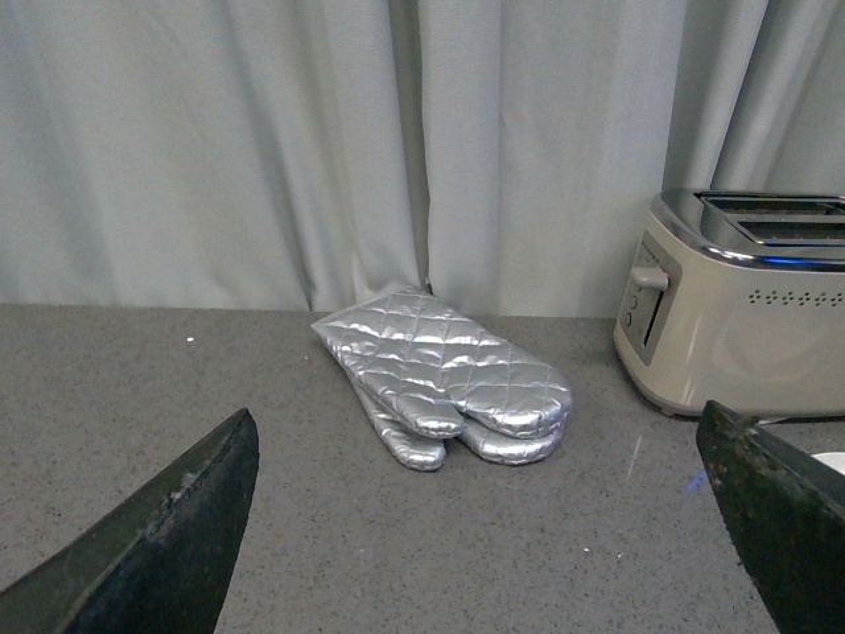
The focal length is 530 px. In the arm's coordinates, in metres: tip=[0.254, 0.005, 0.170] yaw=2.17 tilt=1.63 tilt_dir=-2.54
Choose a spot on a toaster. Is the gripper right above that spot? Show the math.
Toaster: at (732, 317)
Going straight down, the gripper lands: below the picture
Gap right in the picture: about 0.257 m
Gap up in the picture: about 0.315 m
Picture right, in the arm's axes = (cos(yaw), sin(yaw)) = (cos(2.17), sin(2.17)) = (-0.564, 0.826)
Picture up, in the arm's axes = (-sin(yaw), cos(yaw)) = (-0.826, -0.564)
Move = gap right * picture right + gap up * picture up = 0.257 * (-0.564, 0.826) + 0.315 * (-0.826, -0.564) = (-0.405, 0.035) m
New position = tip + move = (0.254, 0.005) + (-0.405, 0.035) = (-0.151, 0.040) m
Length of the move = sqrt((-0.405)^2 + 0.035^2) = 0.407 m
Lined up (within 0.02 m)? 0.407 >= 0.02, so no
